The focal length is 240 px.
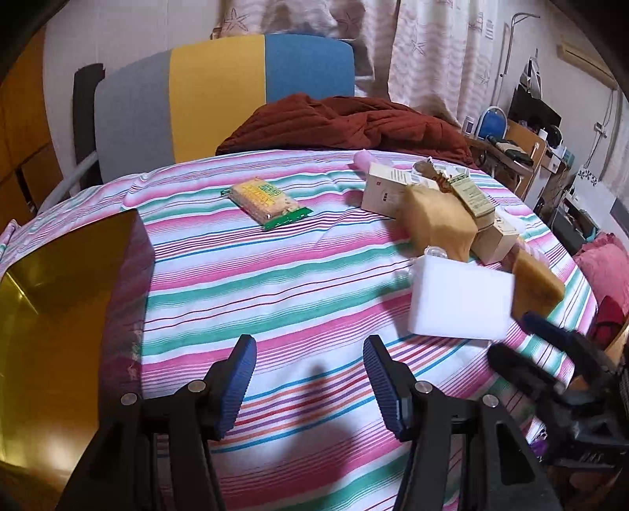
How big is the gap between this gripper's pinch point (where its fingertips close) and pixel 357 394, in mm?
57

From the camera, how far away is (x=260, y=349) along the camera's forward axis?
16.3 centimetres

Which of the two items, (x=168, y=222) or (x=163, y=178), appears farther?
(x=163, y=178)

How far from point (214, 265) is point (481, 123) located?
1977 mm

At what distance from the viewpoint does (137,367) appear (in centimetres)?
12.8

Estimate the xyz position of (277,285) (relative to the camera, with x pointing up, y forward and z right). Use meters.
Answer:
(-0.009, 0.204, -0.027)

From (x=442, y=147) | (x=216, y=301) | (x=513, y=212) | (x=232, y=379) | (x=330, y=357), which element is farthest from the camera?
(x=442, y=147)

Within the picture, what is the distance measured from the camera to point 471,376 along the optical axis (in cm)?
15.0

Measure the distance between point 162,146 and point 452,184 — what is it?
0.958m

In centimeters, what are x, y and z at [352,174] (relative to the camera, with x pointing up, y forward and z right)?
(16.3, 36.6, 7.1)

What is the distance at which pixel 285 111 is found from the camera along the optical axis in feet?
1.300

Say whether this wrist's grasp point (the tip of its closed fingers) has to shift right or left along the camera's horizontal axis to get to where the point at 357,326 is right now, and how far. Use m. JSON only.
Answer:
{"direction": "right", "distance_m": 0.038}

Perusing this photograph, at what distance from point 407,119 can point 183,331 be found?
0.582m

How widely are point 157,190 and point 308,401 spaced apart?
1.159 feet

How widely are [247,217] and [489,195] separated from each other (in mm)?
493

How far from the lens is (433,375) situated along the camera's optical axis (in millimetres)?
154

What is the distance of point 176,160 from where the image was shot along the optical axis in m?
0.768

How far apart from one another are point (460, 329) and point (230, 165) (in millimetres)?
400

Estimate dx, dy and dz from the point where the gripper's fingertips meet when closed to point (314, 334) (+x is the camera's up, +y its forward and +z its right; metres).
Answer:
(-0.009, 0.044, 0.004)

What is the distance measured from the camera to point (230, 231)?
9.89 inches

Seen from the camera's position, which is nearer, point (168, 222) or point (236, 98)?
point (168, 222)

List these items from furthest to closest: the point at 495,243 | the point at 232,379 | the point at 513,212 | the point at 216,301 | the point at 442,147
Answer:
the point at 442,147
the point at 513,212
the point at 495,243
the point at 216,301
the point at 232,379

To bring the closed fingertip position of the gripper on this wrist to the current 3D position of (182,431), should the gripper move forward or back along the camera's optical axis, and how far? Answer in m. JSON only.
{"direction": "back", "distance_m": 0.078}

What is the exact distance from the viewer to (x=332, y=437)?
0.123 metres

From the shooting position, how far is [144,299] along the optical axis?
16.7 cm

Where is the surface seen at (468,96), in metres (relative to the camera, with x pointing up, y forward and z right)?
(1.083, 0.915, 0.968)

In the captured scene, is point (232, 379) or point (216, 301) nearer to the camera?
point (232, 379)
